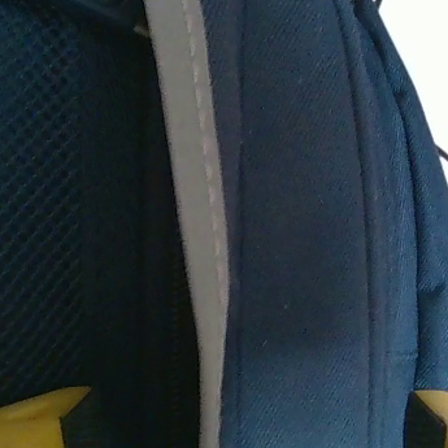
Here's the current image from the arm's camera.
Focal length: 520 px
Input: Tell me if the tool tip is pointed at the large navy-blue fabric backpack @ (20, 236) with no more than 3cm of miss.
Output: No
